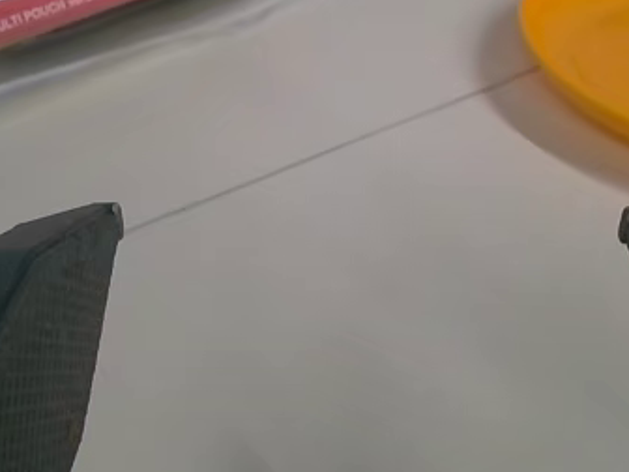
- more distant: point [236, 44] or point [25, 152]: Point [236, 44].
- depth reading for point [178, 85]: 0.31 meters.
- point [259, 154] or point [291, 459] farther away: Point [259, 154].
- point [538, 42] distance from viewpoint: 0.30 meters.
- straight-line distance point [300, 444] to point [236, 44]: 0.21 meters.
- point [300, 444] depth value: 0.18 meters.
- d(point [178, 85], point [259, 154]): 0.06 meters.
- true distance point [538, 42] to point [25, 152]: 0.21 meters.
